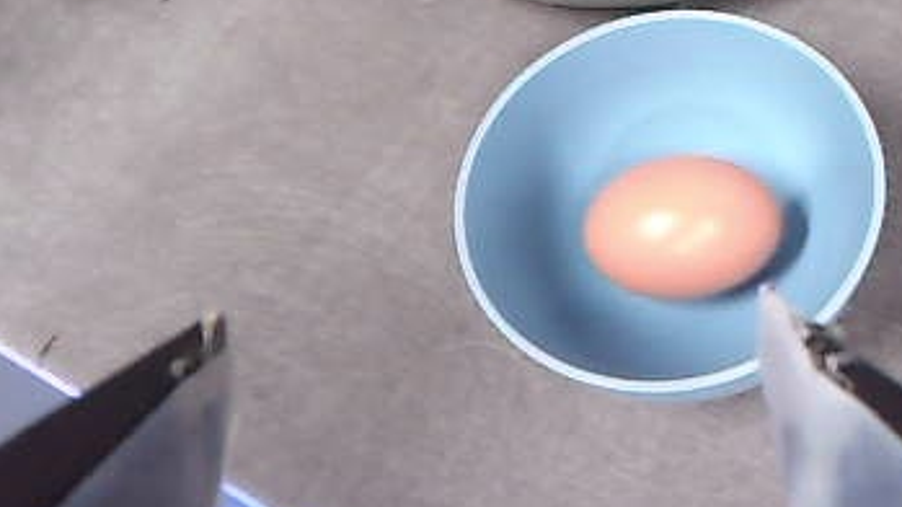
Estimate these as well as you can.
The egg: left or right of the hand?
right
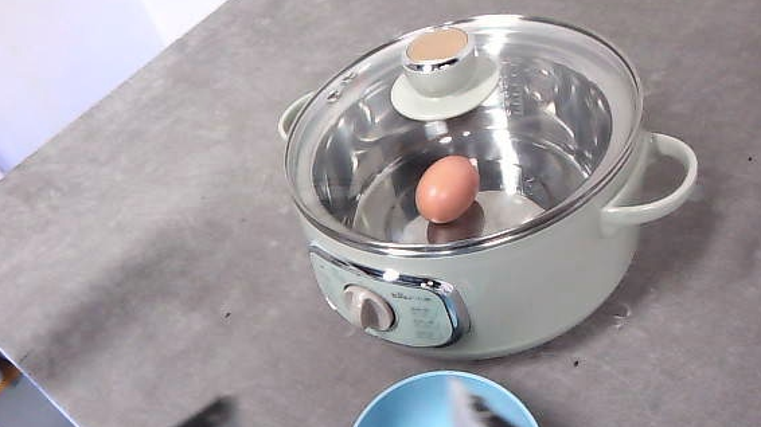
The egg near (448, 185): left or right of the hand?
right
